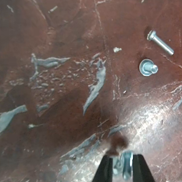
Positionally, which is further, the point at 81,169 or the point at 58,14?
the point at 81,169

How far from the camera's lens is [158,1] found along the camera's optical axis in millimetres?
101

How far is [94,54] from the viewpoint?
0.11 meters

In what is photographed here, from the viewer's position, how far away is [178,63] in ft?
0.36

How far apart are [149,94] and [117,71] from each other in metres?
0.03

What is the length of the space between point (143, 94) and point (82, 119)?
47 mm

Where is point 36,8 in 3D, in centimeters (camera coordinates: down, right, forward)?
(-4.9, -3.4, 10.4)

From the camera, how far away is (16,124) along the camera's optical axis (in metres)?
0.12

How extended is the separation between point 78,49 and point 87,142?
0.06m

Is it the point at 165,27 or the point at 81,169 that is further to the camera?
the point at 81,169

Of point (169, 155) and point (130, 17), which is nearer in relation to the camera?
point (130, 17)

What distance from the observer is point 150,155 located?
124 millimetres

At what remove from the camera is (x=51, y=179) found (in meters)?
0.13

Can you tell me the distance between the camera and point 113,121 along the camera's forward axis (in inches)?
4.67

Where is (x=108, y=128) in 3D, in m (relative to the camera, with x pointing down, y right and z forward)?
(0.025, 0.014, 0.120)

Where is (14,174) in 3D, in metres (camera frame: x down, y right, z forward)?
(0.051, -0.050, 0.126)

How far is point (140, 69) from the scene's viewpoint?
109 mm

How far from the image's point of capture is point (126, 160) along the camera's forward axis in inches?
4.91

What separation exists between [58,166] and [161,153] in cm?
7.8

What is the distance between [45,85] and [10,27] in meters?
0.04

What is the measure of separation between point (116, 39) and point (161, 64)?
1.52 inches
